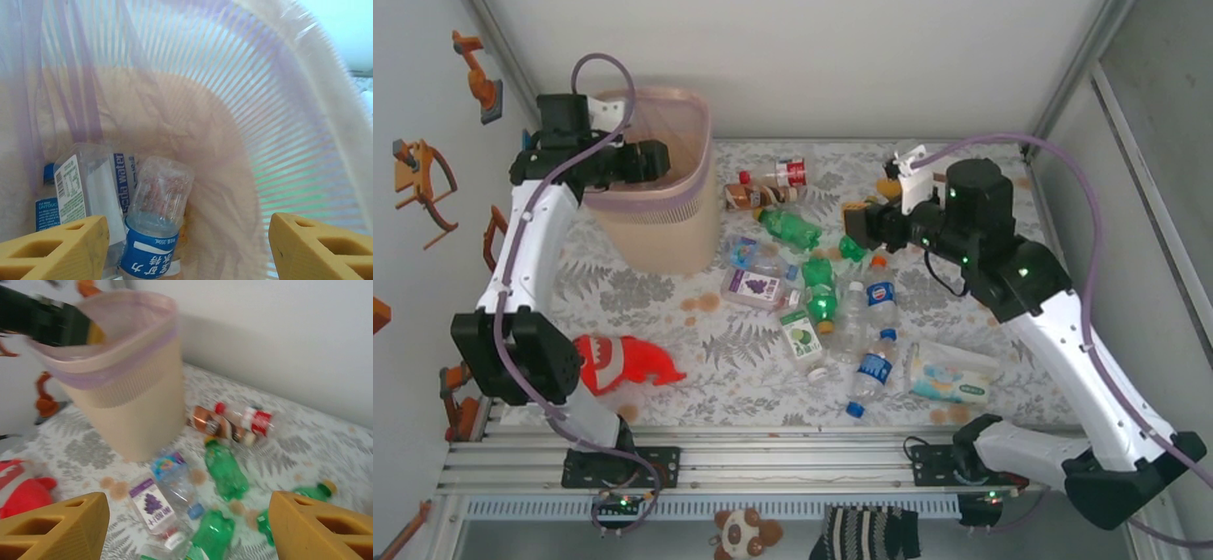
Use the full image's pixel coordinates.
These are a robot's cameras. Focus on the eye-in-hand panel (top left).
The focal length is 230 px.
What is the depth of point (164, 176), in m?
0.25
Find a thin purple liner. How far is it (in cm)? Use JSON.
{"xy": [87, 70], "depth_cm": 21.1}
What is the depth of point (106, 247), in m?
0.09
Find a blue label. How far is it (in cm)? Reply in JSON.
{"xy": [149, 252], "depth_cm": 23.5}
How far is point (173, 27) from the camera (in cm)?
17.2
